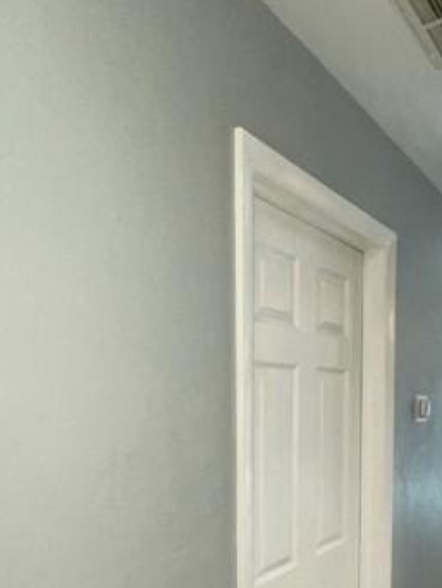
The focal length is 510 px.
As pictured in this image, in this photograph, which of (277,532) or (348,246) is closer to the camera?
(277,532)

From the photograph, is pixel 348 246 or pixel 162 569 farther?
pixel 348 246

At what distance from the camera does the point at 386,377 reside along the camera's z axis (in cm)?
181

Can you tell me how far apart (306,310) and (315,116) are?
1.76 feet

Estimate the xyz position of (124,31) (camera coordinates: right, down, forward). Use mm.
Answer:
(-151, -433, 1104)

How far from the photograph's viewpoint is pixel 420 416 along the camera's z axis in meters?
2.06

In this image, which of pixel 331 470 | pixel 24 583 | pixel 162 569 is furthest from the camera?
pixel 331 470

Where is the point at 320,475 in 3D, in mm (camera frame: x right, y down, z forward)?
(328, 603, 1584)

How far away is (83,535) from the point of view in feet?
2.77

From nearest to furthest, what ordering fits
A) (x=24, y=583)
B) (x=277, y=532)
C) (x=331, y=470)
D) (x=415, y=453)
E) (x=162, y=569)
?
(x=24, y=583), (x=162, y=569), (x=277, y=532), (x=331, y=470), (x=415, y=453)

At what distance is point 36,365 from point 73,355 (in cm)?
7

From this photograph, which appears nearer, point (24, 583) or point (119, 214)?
point (24, 583)

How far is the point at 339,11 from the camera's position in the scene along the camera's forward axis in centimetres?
146

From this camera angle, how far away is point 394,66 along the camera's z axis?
5.35 ft

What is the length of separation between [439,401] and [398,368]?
1.83 ft

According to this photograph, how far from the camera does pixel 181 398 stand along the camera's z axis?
1066mm

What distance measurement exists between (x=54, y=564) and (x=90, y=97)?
0.78 metres

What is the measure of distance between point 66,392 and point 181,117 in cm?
61

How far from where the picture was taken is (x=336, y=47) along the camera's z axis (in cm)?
159

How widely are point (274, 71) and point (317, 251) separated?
499 mm

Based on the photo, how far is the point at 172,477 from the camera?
101cm

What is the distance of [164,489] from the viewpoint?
3.26 ft

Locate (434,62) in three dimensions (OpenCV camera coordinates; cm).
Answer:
(61, -62, 157)
